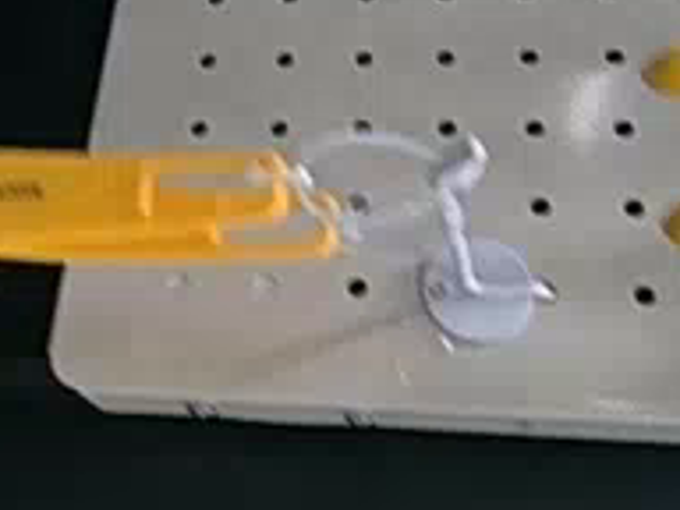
1. I'd like the distance from the camera to the white hook at (x=472, y=285). Report lengths in centimeters. Leave out the unit.
23.6
2. What's the camera depth reading for pixel (x=246, y=380)? Report lengths in centimeters. Leave out the unit.
23.9
3. Find the distance between pixel (x=664, y=359) and the camera. Report lengths in centimeters. Leave out the unit.
23.9
4. How far away does pixel (x=285, y=292) sit from the point where this was shot? Report lengths in centimeters. Leave out the unit.
24.9
